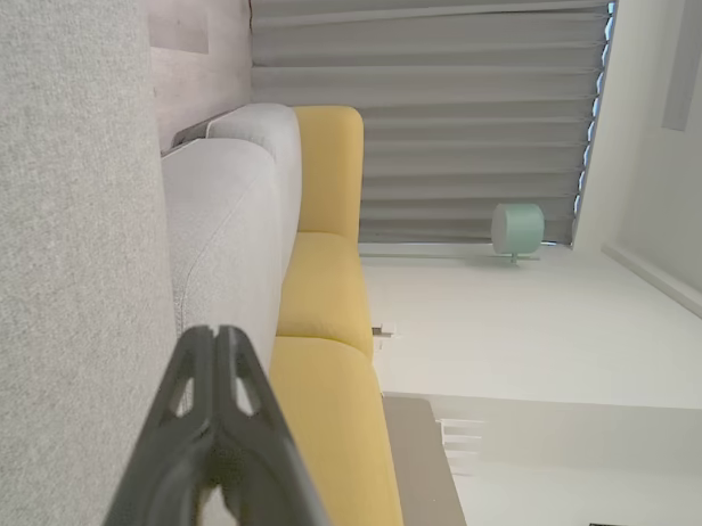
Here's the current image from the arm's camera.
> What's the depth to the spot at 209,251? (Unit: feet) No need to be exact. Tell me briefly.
2 feet.
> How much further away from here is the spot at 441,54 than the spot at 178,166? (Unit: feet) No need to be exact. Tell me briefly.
About 8 feet further away.
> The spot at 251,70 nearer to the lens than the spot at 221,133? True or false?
false
